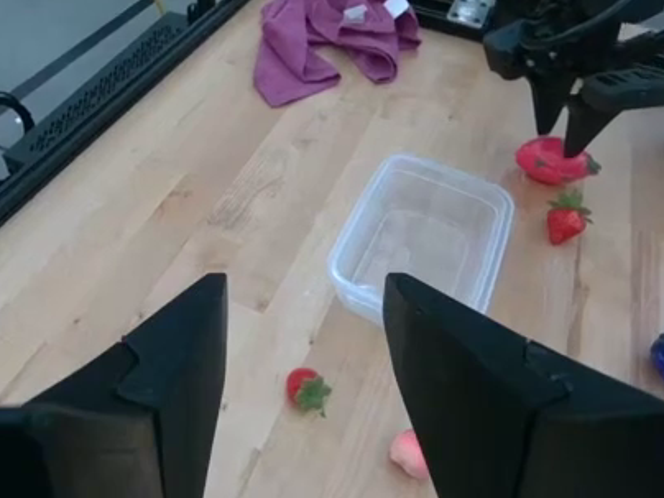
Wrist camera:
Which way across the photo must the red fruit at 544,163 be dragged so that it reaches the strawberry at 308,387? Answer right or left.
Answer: Left
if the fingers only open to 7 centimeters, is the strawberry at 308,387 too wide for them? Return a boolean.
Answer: False
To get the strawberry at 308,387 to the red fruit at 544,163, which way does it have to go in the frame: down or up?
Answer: Up
